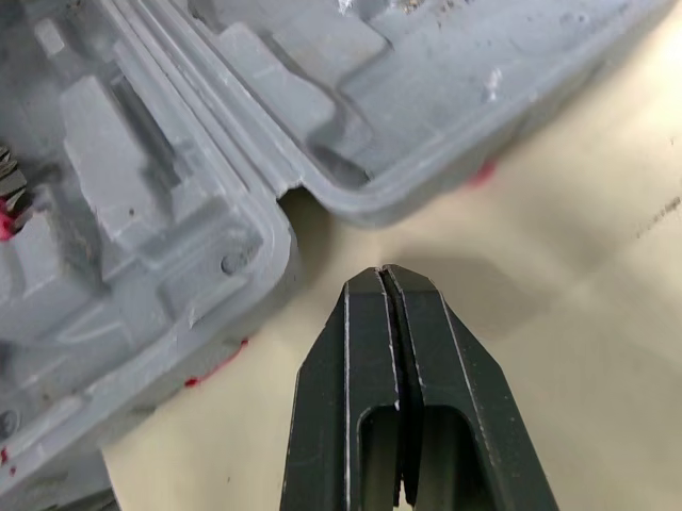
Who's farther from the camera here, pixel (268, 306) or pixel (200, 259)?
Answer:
pixel (200, 259)
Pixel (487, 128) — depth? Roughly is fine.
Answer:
91 mm
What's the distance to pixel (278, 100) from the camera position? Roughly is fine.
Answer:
118 mm
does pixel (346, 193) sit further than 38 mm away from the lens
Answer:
yes
